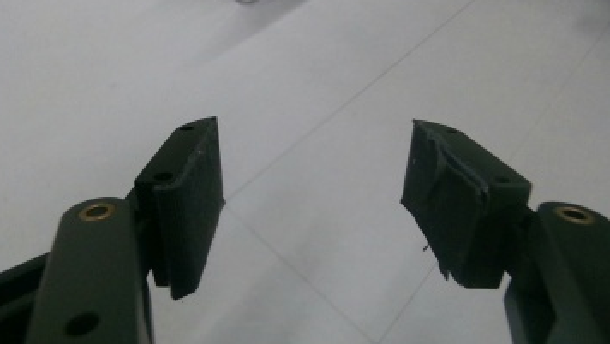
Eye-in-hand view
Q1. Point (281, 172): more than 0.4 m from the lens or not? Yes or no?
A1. No.

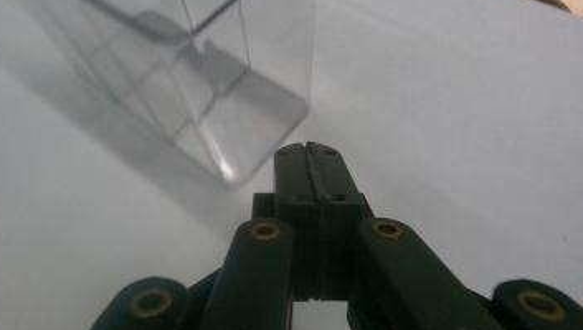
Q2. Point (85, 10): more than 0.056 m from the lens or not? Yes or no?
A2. Yes.

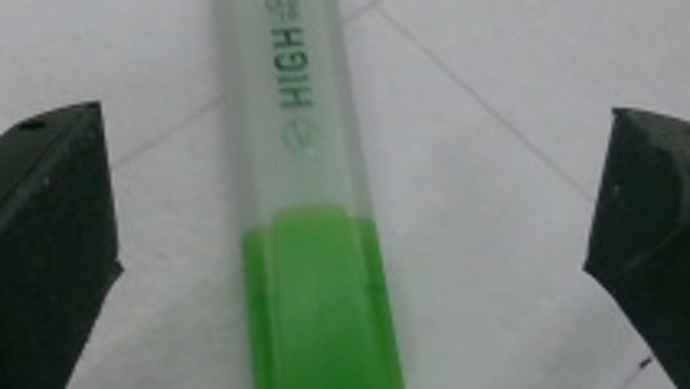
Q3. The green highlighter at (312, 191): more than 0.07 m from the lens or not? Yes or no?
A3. Yes.

